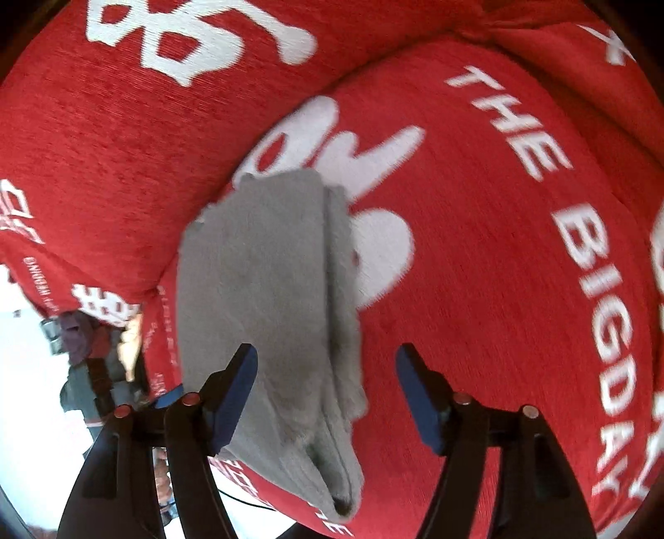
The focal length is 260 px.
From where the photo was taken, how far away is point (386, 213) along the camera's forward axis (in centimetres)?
15.4

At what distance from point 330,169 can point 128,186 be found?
22.6 cm

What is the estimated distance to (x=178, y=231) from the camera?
13.48 inches

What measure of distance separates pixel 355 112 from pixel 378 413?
0.223m

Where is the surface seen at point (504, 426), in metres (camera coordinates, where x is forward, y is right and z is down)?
(0.061, 0.060, 0.049)

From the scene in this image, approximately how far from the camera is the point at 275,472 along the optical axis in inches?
6.18

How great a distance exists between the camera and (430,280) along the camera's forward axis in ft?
0.442

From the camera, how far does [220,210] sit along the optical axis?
0.767 feet

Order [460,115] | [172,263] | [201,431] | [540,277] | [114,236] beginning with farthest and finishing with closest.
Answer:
[172,263]
[114,236]
[460,115]
[540,277]
[201,431]

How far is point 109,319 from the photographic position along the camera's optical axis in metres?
0.666

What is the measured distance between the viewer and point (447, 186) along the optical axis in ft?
0.428

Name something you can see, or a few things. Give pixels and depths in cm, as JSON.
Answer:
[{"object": "red cushion", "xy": [498, 289], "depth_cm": 11.2}, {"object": "garment", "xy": [257, 269], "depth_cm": 19.3}]

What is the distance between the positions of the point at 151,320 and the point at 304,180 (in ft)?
2.336

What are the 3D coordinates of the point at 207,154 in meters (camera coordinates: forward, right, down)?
(0.211, -0.118, -0.128)

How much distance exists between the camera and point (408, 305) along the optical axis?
142 millimetres

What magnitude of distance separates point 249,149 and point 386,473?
1.040 feet

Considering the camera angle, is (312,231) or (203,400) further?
(312,231)

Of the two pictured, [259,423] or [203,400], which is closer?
[203,400]
